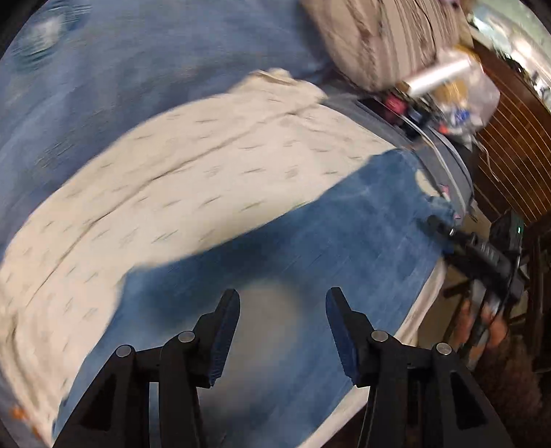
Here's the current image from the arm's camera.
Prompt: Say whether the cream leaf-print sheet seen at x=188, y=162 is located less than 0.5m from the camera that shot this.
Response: yes

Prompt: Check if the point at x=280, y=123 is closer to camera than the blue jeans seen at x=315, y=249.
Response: no

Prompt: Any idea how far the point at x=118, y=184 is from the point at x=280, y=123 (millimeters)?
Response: Looks like 271mm.

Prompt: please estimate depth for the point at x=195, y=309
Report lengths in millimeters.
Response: Depth: 191mm.

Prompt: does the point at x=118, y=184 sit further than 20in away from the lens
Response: no

